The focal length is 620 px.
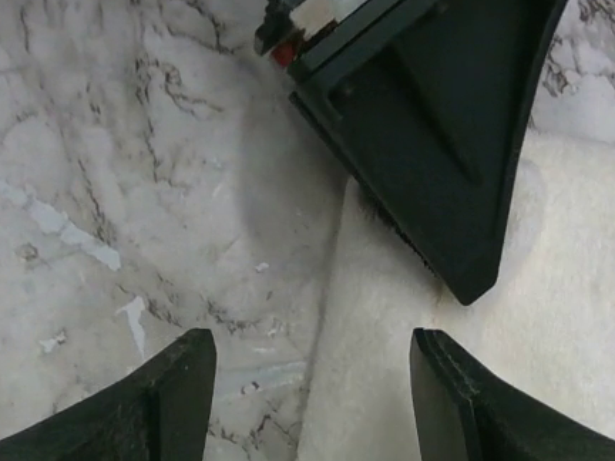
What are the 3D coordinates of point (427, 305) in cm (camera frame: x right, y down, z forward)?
(4.0, 2.5, 20.2)

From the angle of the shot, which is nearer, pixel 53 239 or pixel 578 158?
pixel 53 239

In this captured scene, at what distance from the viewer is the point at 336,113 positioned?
0.145 m

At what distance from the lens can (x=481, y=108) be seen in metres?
0.159

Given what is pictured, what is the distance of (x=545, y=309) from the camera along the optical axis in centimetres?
20.6

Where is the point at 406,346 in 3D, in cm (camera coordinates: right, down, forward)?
(3.3, 3.8, 20.0)

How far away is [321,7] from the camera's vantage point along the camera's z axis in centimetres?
13.5

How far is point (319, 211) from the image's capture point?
0.220 metres

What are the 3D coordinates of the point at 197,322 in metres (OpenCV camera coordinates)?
(-0.036, 0.030, 0.203)

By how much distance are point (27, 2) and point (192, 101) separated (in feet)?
0.226

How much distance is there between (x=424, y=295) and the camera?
7.95 inches

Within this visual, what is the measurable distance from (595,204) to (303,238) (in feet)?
0.350

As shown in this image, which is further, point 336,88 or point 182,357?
point 336,88

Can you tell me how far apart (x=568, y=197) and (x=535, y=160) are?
1.8cm

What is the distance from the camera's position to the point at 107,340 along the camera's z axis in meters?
0.197

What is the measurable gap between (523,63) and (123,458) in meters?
0.131

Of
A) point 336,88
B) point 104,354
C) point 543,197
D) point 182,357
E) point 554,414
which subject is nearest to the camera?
point 554,414

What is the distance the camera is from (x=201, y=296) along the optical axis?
205mm

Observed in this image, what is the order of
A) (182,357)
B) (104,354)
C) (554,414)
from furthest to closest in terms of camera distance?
(104,354), (182,357), (554,414)

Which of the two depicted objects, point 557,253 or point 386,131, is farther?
point 557,253

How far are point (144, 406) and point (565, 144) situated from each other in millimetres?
192

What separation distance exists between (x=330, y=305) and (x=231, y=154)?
64mm

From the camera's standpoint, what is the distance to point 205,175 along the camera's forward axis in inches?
8.59
